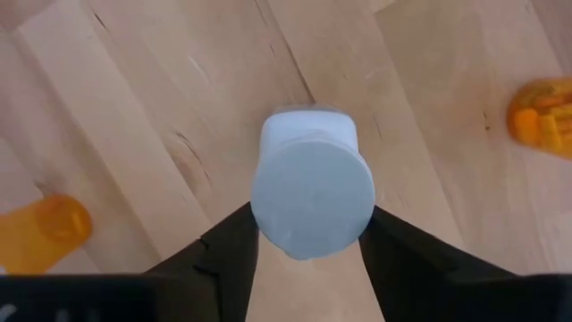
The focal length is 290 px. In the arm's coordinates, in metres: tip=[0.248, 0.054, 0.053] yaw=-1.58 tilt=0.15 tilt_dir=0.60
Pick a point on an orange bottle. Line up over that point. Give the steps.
Orange bottle: pixel (46, 228)
Where the gripper would land: (311, 211)
Offset right in the picture ≈ -0.149 m
Offset up in the picture ≈ -0.032 m
Picture right, in the arm's axes = (cos(yaw), sin(yaw)) = (cos(-1.58), sin(-1.58)) = (-0.009, -1.000)
Picture up, in the arm's axes = (-sin(yaw), cos(yaw)) = (1.000, -0.009)
Move = offset right * picture right + offset up * picture up = -0.149 * (-0.009, -1.000) + (-0.032) * (1.000, -0.009) = (-0.031, 0.149) m
Goal = tip + move = (0.248, 0.054) + (-0.031, 0.149) = (0.217, 0.203) m
Distance to move = sqrt((-0.031)^2 + 0.149^2) = 0.152 m
Lined up already (within 0.02 m)? 0.152 >= 0.02, so no
